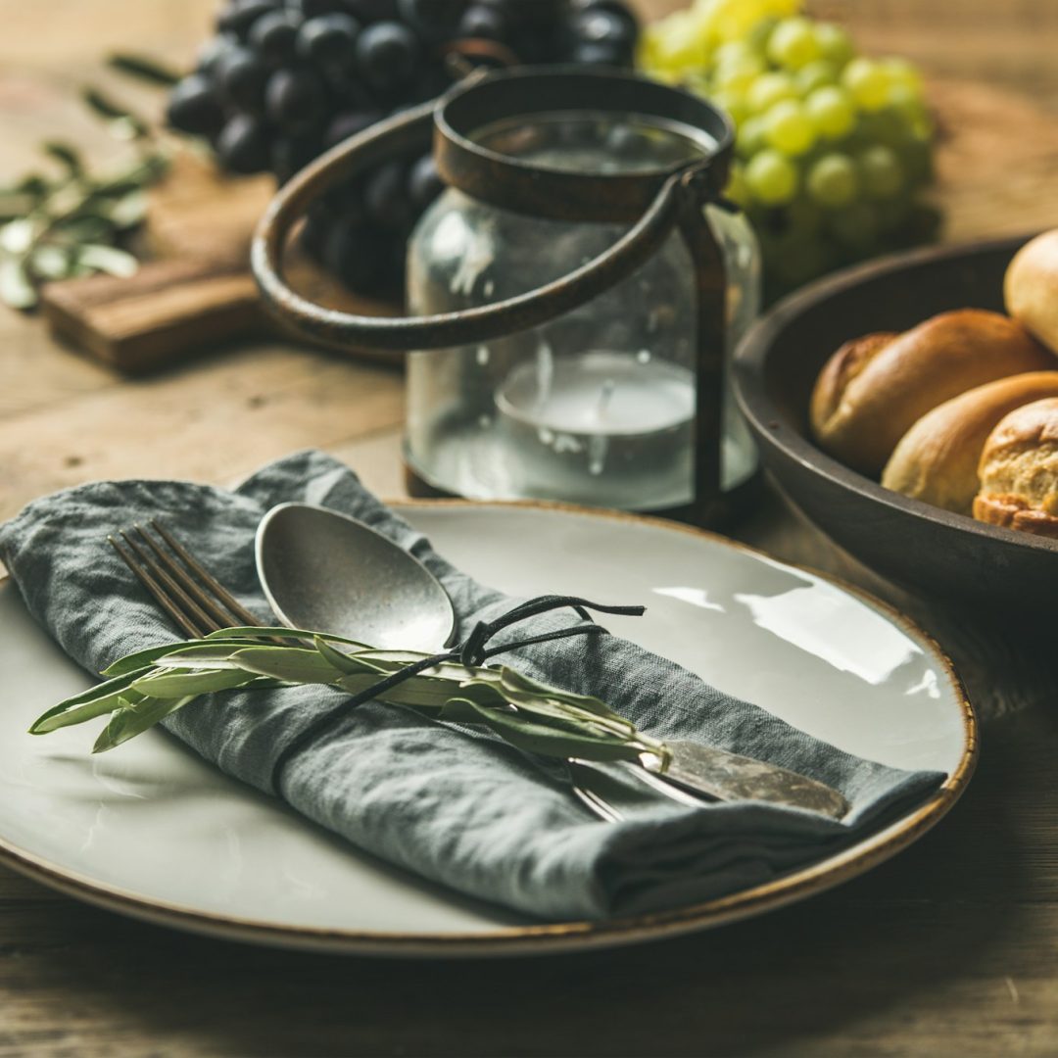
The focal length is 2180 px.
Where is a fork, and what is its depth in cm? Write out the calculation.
Position in the image: (225, 611)
Opposite edges: (107, 540), (623, 815)
Span in the image = √((623 - 107)² + (815 - 540)²) = 585 px
True span ≈ 15.3 cm
Distance = focal length · true span / span in the image = 2180 · 15.3 / 585 = 57.0 cm
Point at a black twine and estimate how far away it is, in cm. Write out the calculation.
Position in the image: (464, 658)
Opposite edges: (277, 756), (646, 607)
Span in the image = √((646 - 277)² + (756 - 607)²) = 398 px
True span ≈ 9.7 cm
Distance = focal length · true span / span in the image = 2180 · 9.7 / 398 = 53.1 cm
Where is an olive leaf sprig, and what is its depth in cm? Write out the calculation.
Position in the image: (353, 675)
Opposite edges: (45, 712), (664, 749)
Span in the image = √((664 - 45)² + (749 - 712)²) = 620 px
True span ≈ 14.8 cm
Distance = focal length · true span / span in the image = 2180 · 14.8 / 620 = 52.0 cm
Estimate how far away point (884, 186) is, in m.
0.844
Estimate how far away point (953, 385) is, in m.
0.624
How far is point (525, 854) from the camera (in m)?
0.468
